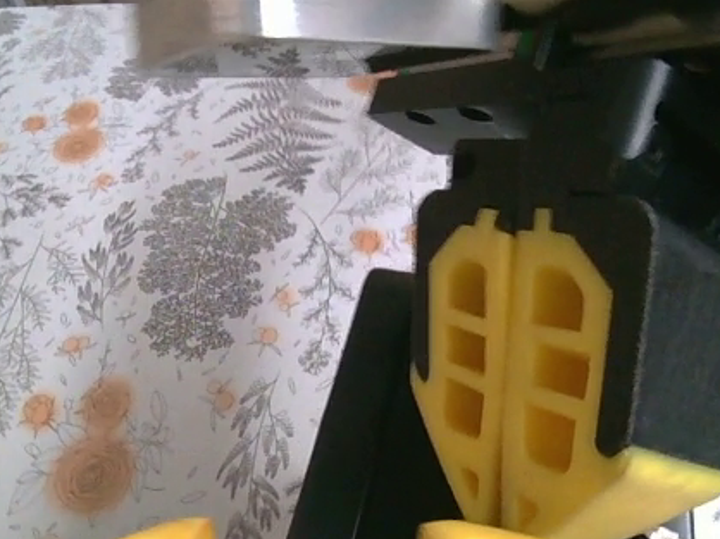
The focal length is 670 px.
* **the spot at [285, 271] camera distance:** 16.8 in.
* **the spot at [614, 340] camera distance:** 3.9 in.
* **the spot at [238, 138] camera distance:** 20.2 in.
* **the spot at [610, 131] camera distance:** 4.0 in.
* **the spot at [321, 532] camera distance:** 5.7 in.
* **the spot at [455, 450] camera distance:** 5.1 in.
